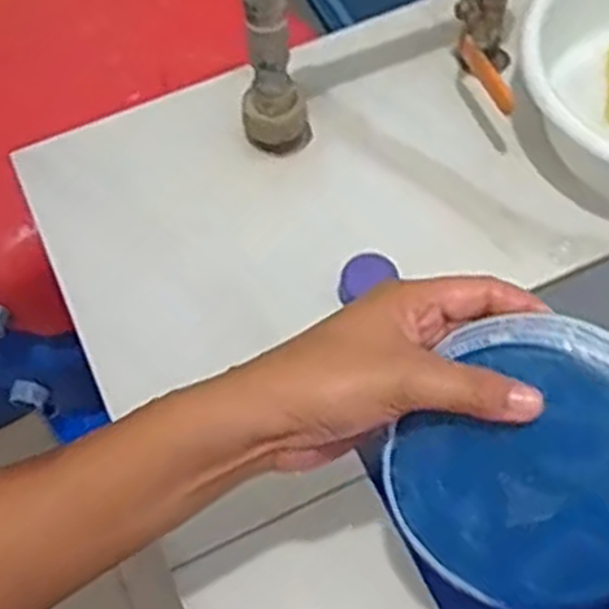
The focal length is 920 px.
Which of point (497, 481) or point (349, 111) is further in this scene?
point (349, 111)

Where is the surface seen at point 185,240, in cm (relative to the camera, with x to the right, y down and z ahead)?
(-8.5, -4.5, 65.4)

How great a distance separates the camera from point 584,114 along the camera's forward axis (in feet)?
2.157

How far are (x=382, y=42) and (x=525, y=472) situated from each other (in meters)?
0.446

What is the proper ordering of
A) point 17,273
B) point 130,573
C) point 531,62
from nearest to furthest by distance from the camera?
point 531,62, point 17,273, point 130,573

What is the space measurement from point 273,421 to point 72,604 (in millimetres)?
1247

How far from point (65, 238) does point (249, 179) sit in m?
0.139

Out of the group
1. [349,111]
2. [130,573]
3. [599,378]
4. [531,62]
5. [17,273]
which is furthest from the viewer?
[130,573]

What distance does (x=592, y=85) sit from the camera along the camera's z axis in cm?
66.6

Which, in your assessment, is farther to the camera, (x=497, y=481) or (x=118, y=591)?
(x=118, y=591)

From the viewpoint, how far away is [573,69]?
672 mm

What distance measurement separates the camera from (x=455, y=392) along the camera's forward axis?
356 mm

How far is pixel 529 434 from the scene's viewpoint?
1.207 feet

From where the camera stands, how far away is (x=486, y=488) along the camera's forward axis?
0.381 meters

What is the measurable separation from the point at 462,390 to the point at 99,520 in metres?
0.156

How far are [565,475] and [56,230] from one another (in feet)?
1.313

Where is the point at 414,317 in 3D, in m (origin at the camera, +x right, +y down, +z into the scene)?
(0.045, 0.005, 0.374)

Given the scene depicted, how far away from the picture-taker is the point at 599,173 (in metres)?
0.691

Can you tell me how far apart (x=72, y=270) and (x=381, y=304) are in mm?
313

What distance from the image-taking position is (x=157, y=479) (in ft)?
1.220

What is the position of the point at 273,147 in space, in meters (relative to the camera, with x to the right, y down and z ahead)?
(-0.022, -0.113, 0.659)

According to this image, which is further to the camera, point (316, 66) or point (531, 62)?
point (316, 66)

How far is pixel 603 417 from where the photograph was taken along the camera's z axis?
353 mm
